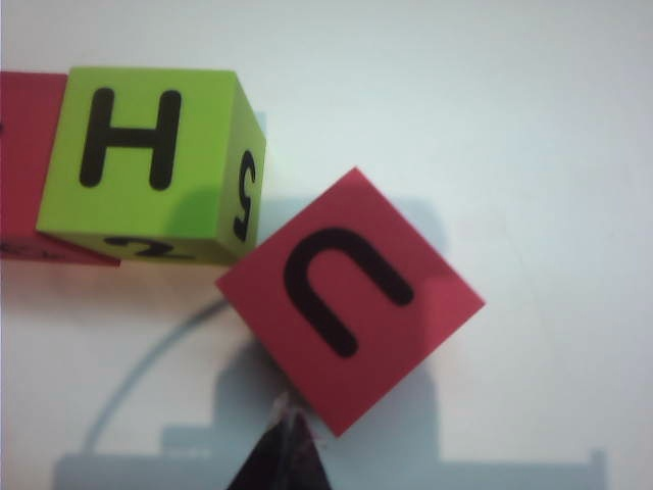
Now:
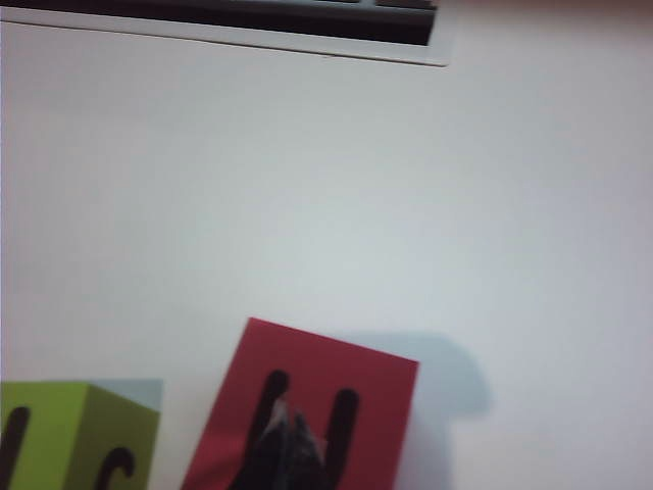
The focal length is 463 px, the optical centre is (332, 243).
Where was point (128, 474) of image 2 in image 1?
[252, 178]
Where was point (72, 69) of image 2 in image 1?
out of view
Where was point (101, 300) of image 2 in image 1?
[190, 34]
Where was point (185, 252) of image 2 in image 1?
out of view
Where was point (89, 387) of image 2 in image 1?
[236, 80]
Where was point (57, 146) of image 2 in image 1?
out of view
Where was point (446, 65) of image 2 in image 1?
out of view
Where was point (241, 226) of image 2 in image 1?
out of view
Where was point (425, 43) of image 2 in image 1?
out of view
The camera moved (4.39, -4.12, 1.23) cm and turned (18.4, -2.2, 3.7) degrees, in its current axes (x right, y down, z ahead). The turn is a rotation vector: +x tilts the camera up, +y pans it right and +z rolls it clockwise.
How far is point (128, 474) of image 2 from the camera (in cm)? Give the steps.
Same point in image 1: (252, 178)
Lens distortion: small
Corrected for the turn = (252, 178) rotated by (-18.4, 2.2, -3.7) degrees = (271, 333)
Parallax in x = 271 - 128 = 143 px
Pixels from centre = 271 - 332 = -61 px
Depth = (focal length · move right - pixels from centre · move ahead) / parallax = (463 · 4.39 - (-61) · 1.23) / 143 = (2032.57 - (-75.03)) / 143 = 2107.6 / 143 = 14.7 cm
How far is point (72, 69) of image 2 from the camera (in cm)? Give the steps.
Same point in image 1: out of view, so can't triangulate
Estimated depth ≈ 27.8 cm
